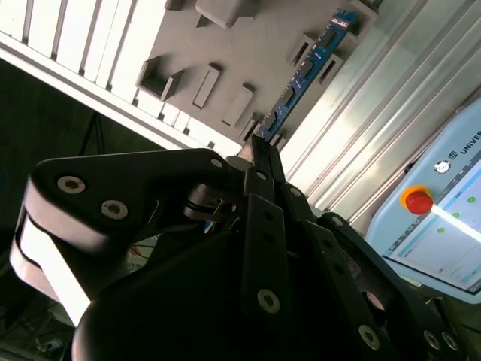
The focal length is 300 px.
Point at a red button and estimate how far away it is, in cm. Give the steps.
Position in the image: (419, 203)
Endpoints: (419, 191), (419, 214)
Span in the image = 214 − 191 = 23 px
Actual span ≈ 2.9 cm
Distance = focal length × actual span / span in the image = 300 × 2.9 / 23 = 37.8 cm
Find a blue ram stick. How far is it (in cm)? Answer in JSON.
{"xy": [328, 41], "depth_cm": 15.8}
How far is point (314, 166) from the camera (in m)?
0.42
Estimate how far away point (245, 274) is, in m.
0.07
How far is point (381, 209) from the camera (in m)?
0.40
